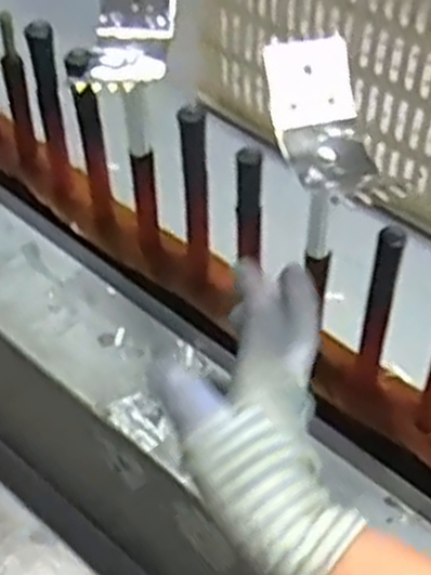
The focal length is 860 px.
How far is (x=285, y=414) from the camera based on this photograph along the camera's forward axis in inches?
16.64

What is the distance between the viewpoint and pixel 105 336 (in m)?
0.623

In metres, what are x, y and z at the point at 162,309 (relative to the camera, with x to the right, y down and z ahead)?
(-0.038, 0.016, 0.634)

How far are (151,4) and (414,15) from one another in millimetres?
186

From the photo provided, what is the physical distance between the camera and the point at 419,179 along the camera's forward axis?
2.222 feet

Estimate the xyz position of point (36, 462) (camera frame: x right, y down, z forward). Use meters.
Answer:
(-0.152, 0.149, 0.729)

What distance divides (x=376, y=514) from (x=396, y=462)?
3.5 centimetres

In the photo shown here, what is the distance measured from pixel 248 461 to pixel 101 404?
0.650 ft

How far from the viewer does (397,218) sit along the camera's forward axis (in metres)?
0.693

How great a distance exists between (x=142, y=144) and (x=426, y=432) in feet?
0.854

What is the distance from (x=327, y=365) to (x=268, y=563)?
197 millimetres

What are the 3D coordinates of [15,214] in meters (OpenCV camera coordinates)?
(-0.156, -0.055, 0.702)

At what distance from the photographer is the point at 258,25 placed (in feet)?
2.316

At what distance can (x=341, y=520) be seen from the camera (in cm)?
41.3

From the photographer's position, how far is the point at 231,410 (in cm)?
41.6

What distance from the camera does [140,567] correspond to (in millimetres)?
669

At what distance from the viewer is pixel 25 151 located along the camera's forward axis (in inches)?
28.04

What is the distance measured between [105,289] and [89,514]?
0.618 feet
